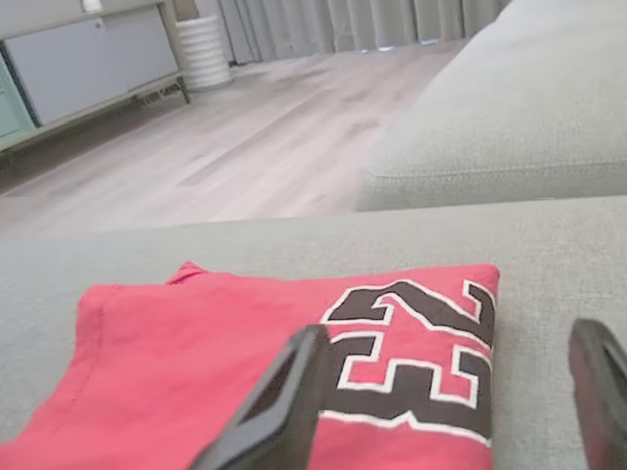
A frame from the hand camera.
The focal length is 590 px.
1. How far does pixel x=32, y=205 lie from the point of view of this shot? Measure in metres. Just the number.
2.17
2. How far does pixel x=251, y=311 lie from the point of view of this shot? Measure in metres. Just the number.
0.27
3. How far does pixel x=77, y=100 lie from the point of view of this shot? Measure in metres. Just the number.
2.69
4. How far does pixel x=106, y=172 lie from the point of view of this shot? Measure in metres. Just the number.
2.37
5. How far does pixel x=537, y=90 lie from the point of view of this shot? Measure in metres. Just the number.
0.72
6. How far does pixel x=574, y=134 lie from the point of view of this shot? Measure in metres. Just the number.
0.59
